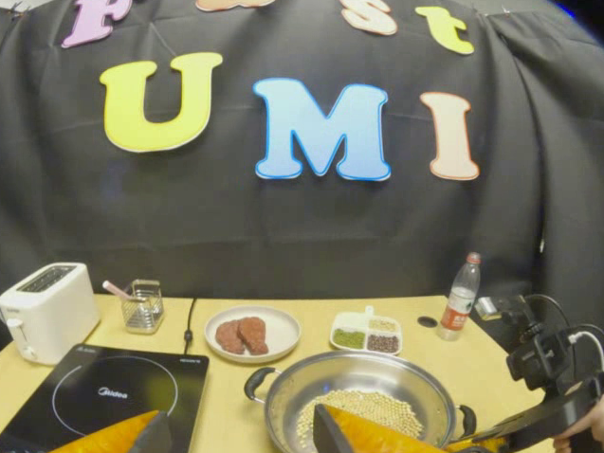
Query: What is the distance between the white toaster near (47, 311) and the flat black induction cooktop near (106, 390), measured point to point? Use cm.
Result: Estimated: 22.5 cm.
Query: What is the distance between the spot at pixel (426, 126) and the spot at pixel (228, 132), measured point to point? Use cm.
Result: Estimated: 56.8 cm.
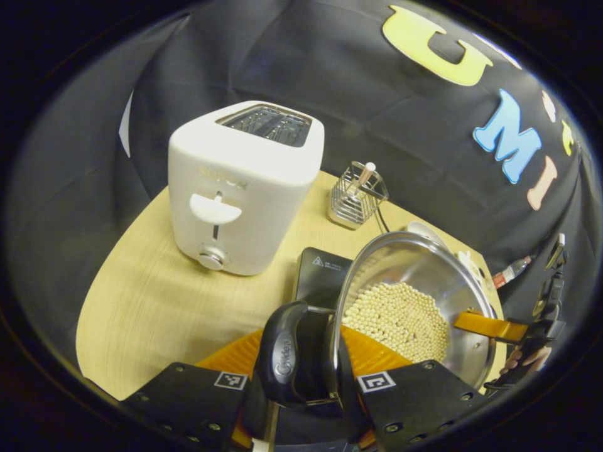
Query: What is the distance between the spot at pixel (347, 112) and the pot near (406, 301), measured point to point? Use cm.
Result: Estimated: 42.7 cm.
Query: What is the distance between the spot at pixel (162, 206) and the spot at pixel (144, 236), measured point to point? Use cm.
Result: Estimated: 6.5 cm.
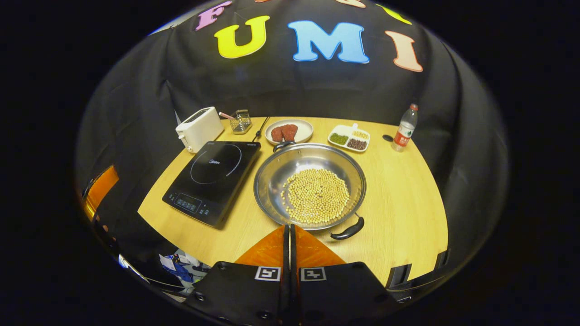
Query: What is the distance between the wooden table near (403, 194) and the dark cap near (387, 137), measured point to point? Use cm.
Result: Estimated: 35.1 cm.
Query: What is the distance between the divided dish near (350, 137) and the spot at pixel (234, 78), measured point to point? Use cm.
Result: Estimated: 70.0 cm.
